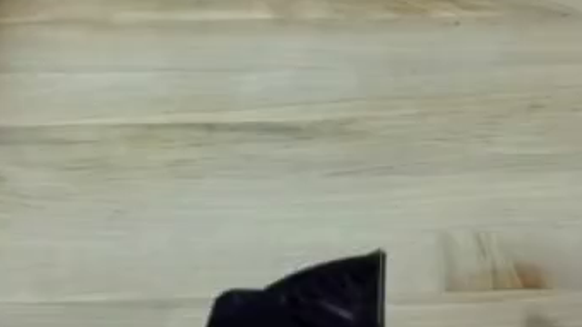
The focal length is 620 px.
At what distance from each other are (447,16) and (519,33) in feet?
0.201

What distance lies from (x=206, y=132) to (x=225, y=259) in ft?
0.339

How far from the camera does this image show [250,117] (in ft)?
1.666

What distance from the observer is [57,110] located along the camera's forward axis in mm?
531

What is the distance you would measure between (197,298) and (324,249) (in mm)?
98

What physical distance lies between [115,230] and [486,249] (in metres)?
0.277

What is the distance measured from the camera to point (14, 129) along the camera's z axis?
1.738ft

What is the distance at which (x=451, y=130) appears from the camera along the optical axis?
481 mm

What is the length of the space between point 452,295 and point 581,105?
0.613 feet

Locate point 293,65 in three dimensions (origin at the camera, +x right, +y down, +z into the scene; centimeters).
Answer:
(0.4, -7.8, 52.0)

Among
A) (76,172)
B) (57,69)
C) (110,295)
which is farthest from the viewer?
(57,69)

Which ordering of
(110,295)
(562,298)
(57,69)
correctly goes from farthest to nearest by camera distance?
(57,69) → (110,295) → (562,298)

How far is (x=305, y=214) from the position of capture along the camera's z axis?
1.550 feet

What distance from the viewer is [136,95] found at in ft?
1.730

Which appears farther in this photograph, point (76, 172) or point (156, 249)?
point (76, 172)

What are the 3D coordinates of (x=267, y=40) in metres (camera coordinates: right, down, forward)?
(-0.017, -0.100, 0.531)

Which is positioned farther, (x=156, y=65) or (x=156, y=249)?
(x=156, y=65)

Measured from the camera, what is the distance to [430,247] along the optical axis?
1.477 feet

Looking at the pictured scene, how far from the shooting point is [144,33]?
1.795 ft

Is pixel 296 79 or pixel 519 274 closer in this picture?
pixel 519 274

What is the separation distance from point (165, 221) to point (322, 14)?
212 mm

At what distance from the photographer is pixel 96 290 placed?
1.552 feet

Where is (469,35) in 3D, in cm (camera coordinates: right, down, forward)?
(14.8, -10.6, 51.0)
